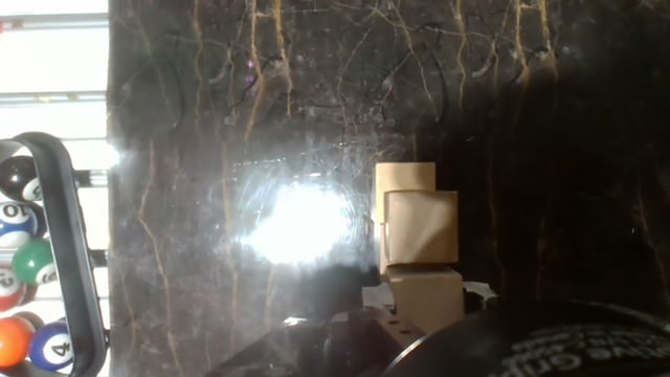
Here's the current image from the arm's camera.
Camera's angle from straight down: 3°
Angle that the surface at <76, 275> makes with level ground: 50°
